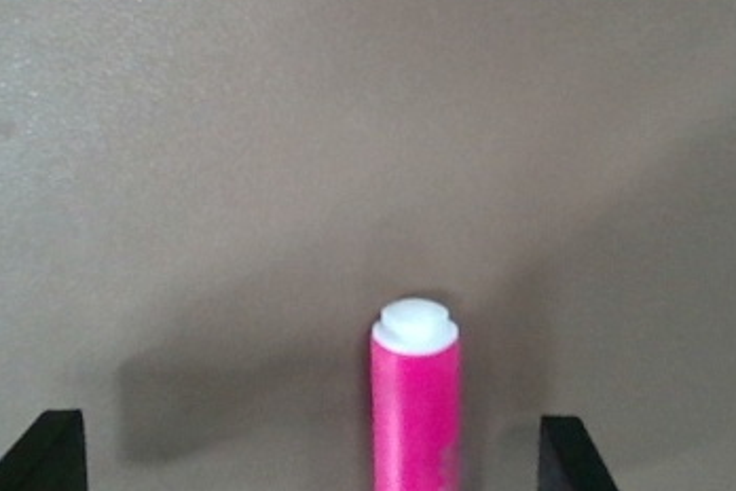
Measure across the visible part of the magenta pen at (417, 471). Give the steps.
Physical span ≈ 1.6 cm
Endpoints: (373, 471), (460, 471)
Apparent span = 460 − 373 = 87 px
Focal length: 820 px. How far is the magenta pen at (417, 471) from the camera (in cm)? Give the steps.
Distance = focal length × physical span ÷ apparent span = 820 × 1.6 ÷ 87 = 15.1 cm
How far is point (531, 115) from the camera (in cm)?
14.8
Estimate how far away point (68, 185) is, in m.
0.15
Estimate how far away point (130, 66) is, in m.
0.15
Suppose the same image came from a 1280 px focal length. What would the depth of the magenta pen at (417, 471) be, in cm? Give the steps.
Distance = focal length × physical span ÷ apparent span = 1280 × 1.6 ÷ 87 = 23.5 cm
